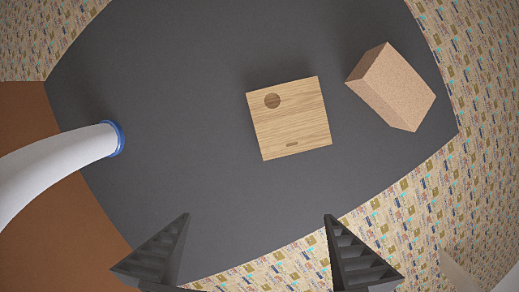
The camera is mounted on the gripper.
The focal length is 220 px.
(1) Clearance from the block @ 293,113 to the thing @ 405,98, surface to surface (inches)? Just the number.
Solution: 2.3
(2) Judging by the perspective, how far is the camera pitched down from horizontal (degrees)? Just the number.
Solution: 78
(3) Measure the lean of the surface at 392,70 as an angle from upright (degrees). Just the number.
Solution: 90
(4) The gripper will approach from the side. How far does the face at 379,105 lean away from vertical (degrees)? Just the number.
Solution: 0
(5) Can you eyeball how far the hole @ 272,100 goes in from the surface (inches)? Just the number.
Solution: 0.6
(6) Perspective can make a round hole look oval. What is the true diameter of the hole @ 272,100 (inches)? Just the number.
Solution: 1.2
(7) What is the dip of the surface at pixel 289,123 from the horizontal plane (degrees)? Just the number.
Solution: 0
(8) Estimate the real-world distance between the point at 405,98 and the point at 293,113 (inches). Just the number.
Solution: 8.2
